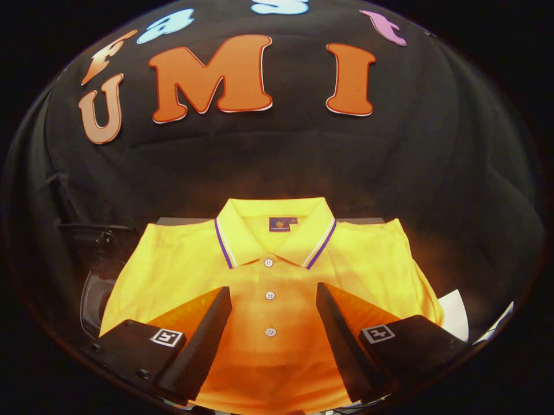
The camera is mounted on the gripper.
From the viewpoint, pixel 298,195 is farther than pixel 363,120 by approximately 7 inches.
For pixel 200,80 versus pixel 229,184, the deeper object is pixel 229,184.
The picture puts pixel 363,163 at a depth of 23 inches.
